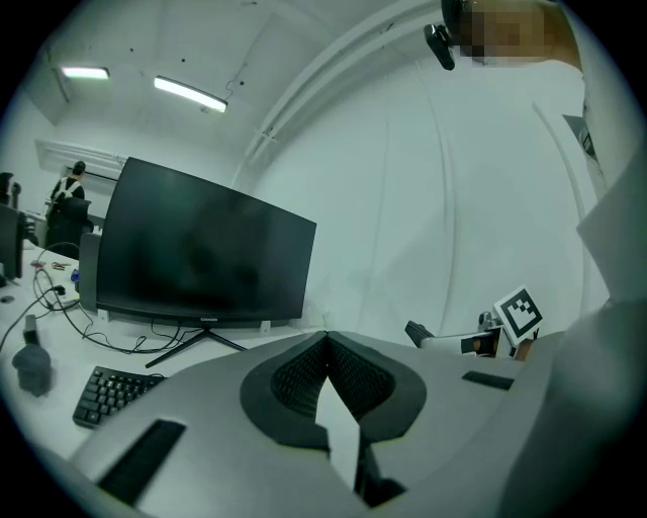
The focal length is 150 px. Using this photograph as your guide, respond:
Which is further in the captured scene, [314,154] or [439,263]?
[314,154]

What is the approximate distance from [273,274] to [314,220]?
68.1cm

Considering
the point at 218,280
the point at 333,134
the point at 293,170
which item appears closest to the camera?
the point at 218,280

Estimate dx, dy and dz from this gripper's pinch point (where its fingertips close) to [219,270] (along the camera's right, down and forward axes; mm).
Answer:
(-273, -23, 233)

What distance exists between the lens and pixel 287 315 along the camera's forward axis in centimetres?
49.4

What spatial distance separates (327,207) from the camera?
0.972 meters

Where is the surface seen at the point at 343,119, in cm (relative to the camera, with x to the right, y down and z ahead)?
(17.4, -129.0, 112.2)

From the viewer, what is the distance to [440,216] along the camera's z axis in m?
0.469

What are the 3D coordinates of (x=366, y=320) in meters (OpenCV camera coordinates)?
(0.175, 0.258, 0.600)

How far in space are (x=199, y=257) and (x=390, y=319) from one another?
63.5 cm

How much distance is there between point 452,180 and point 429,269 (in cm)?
36.2

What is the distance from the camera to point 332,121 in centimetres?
126.9

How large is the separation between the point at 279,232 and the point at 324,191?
725 mm

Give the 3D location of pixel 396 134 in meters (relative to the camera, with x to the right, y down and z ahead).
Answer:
(0.407, -0.702, 0.669)

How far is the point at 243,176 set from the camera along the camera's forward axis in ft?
8.362

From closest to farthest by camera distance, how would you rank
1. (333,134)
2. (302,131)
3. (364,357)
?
(364,357) < (333,134) < (302,131)

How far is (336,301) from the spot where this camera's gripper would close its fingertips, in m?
0.654

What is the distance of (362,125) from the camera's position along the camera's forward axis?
35.45 inches

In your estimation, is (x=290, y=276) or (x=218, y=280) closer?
(x=218, y=280)

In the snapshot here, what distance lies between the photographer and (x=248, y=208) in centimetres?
38.1

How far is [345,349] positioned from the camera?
0.083 meters

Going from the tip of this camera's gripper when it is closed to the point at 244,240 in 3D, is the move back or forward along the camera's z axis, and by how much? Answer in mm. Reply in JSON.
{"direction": "forward", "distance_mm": 271}

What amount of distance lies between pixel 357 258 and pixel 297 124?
2.592 m

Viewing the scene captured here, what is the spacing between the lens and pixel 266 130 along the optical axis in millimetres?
1784

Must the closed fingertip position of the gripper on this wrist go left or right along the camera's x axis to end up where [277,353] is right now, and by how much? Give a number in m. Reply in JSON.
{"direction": "left", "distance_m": 0.034}

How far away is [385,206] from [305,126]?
2125mm
